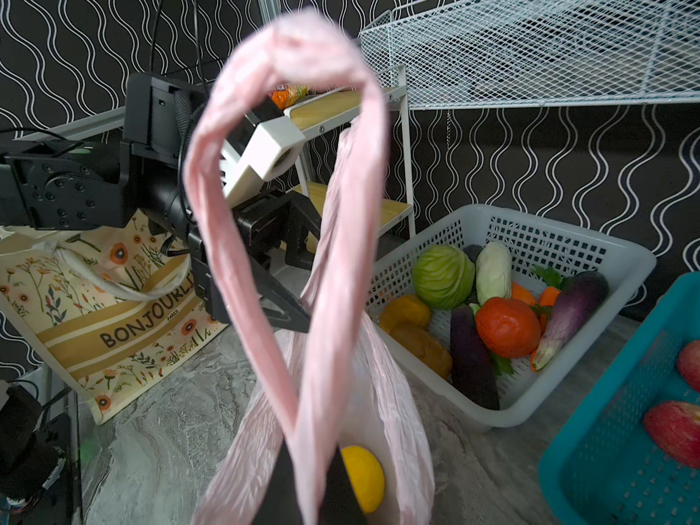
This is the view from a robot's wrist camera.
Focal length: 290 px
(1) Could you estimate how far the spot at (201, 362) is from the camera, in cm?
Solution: About 51.8 centimeters.
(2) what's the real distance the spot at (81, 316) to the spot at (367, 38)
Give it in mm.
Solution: Close to 571 millimeters.
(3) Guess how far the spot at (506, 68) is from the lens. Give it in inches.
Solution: 13.5 inches from the camera.
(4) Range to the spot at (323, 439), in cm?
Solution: The camera is 7.4 centimeters from the spot at (323, 439).
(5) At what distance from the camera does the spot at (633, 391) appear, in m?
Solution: 0.330 meters, roughly.
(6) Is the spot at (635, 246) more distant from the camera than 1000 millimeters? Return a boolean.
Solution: false
